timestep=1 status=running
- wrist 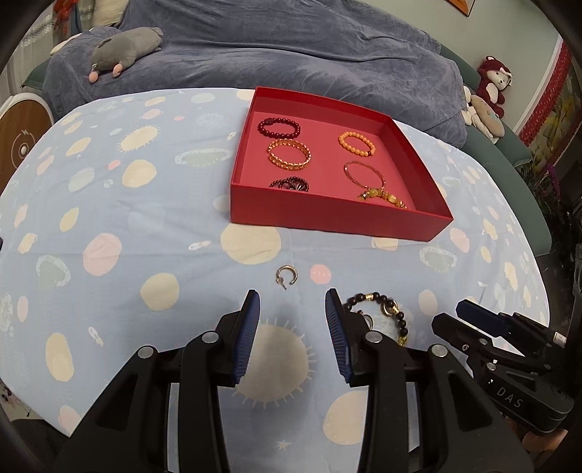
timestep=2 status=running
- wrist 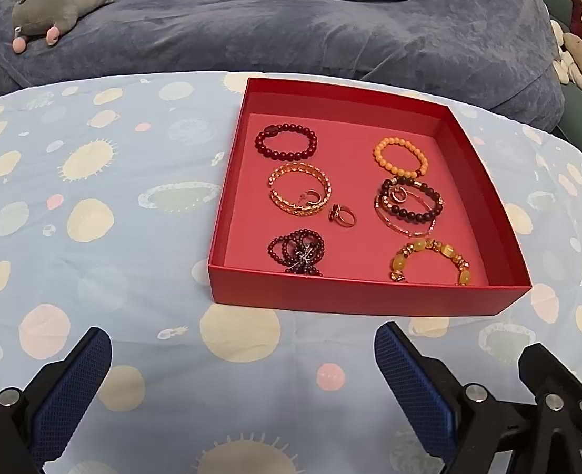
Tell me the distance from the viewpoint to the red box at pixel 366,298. 20 cm.
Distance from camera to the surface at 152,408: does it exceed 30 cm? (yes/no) No.
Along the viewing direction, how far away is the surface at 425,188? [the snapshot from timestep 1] 26 cm.
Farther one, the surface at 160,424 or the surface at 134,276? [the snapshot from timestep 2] The surface at 134,276.
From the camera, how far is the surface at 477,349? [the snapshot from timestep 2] 22 cm.
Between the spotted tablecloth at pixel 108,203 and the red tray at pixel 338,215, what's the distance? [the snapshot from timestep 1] 24 cm.
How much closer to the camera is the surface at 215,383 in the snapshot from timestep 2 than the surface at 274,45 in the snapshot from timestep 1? 65 cm.
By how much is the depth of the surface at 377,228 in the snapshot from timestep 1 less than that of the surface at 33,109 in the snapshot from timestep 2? 13 cm.
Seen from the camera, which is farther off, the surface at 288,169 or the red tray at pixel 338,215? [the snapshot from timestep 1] The surface at 288,169.
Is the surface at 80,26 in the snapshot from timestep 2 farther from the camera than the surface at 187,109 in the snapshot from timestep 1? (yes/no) Yes.
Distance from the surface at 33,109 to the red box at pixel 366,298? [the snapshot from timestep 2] 51 cm.
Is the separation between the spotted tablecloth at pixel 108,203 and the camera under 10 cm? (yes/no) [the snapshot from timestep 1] No.
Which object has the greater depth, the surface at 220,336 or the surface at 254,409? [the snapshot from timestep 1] The surface at 254,409.
